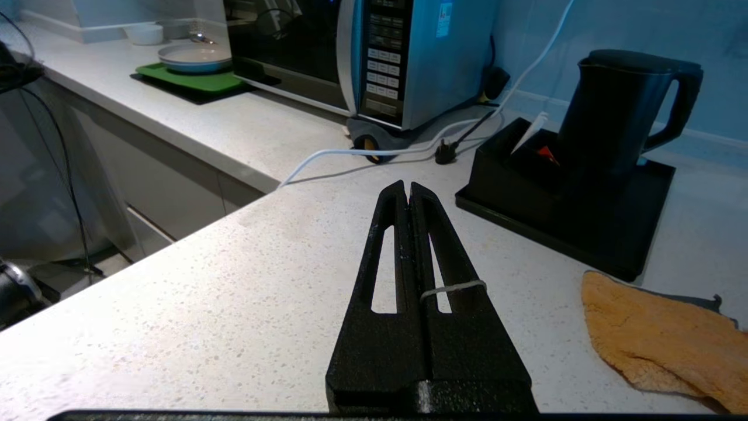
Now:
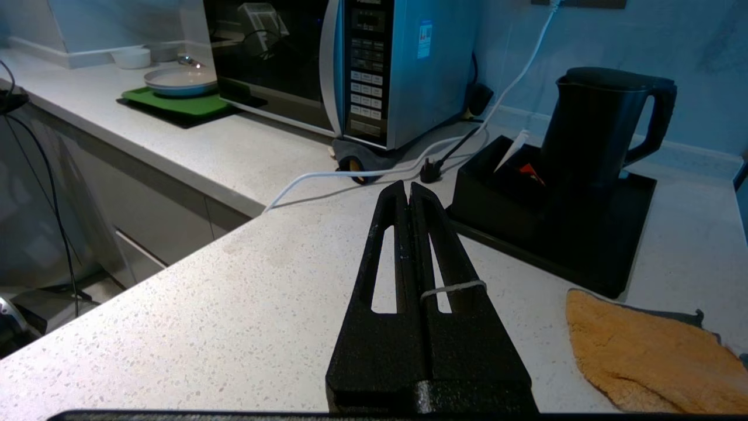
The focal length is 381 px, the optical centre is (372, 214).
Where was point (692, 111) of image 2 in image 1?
[716, 99]
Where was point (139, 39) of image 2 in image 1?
[152, 15]
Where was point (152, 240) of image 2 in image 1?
[163, 217]
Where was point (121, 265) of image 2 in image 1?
[131, 241]
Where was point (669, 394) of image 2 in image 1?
[686, 375]
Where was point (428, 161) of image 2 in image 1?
[443, 143]
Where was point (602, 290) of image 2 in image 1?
[618, 273]
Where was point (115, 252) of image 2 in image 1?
[126, 228]
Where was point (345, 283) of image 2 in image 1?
[360, 258]
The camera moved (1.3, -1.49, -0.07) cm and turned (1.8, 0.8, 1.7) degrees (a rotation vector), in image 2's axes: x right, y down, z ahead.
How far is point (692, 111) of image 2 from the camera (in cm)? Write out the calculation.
In image 1: (716, 99)
Lens distortion: small
With the camera's turn undone = (716, 99) rotated by (-1.8, -0.8, -1.7) degrees = (700, 103)
Shift in x = 700 - 692 = 8 px, too small to triangulate
Estimated depth ≈ 70.9 cm
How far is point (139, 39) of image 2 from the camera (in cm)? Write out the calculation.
In image 1: (152, 15)
Lens distortion: small
With the camera's turn undone = (152, 15) rotated by (-1.8, -0.8, -1.7) degrees = (143, 35)
Shift in x = 143 - 139 = 4 px, too small to triangulate
Estimated depth ≈ 140.8 cm
